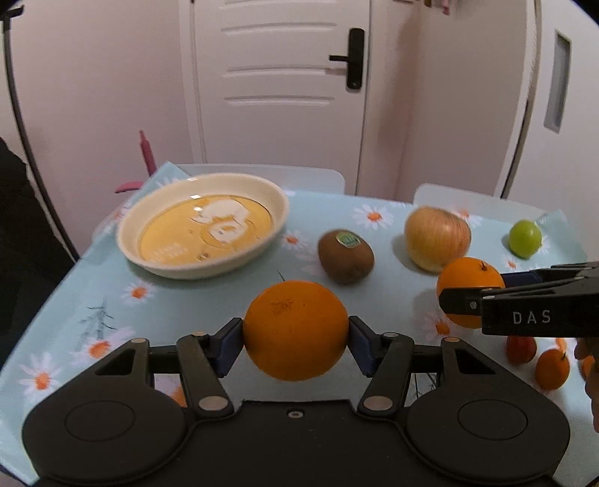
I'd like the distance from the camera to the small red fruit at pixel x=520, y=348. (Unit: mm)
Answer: It's roughly 175 millimeters from the lens.
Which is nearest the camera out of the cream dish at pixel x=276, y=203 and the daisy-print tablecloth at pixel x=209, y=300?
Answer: The closer one is the daisy-print tablecloth.
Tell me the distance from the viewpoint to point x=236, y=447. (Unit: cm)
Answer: It's 4.7 centimeters away.
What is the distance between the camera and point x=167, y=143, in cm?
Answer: Looks like 108.3 centimeters.
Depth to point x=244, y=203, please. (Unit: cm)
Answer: The camera is 36.6 centimeters from point x=244, y=203.
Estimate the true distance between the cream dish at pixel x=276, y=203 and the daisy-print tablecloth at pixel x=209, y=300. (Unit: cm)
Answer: It's about 14.7 centimeters.
